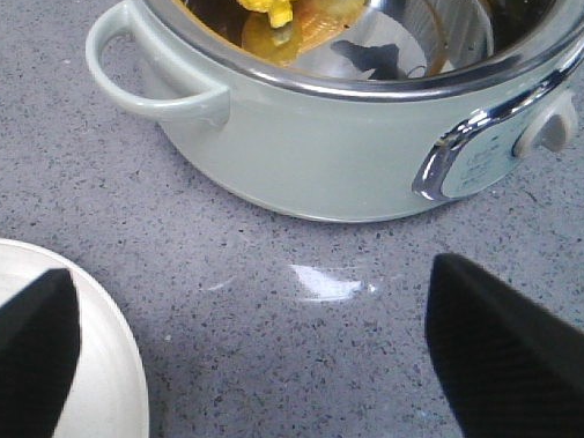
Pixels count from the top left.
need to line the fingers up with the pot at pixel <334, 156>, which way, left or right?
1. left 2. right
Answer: 2. right
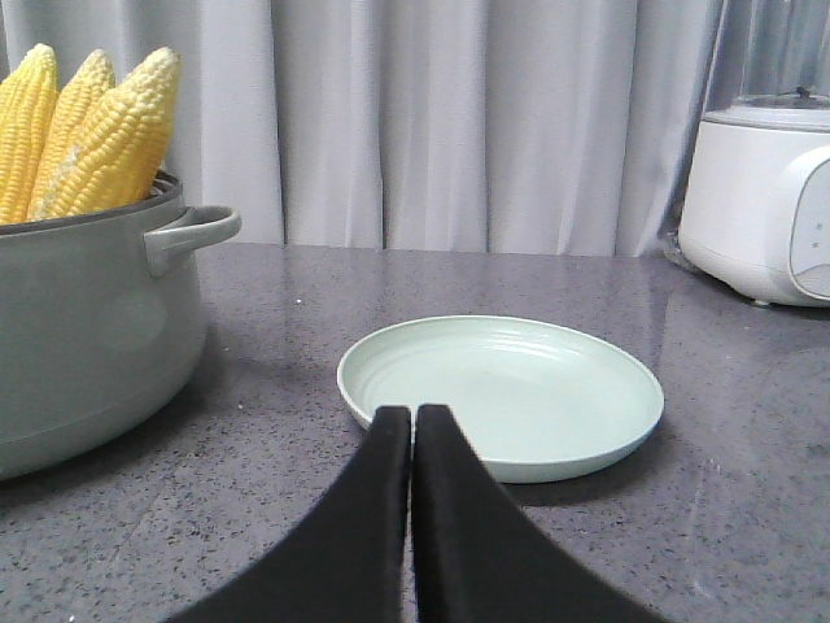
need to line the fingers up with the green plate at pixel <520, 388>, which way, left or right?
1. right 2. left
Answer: 1. right
